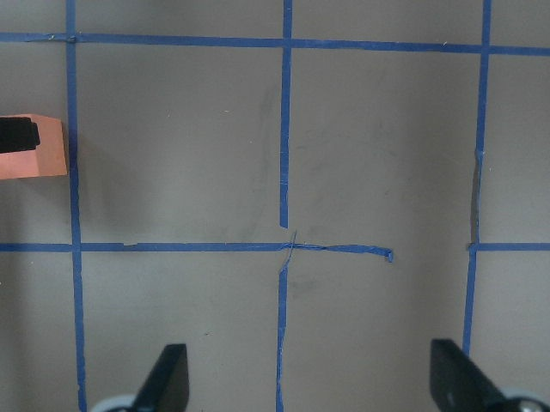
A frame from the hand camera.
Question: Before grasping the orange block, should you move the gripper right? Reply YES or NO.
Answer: NO

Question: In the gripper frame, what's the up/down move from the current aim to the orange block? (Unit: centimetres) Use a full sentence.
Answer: Measured in the wrist cam image, the orange block's vertical distance from the end effector's aim line is 7.9 centimetres up.

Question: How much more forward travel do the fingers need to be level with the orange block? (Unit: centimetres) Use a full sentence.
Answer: The forward distance from the fingertips along the approach axis to the orange block is 26.1 centimetres.

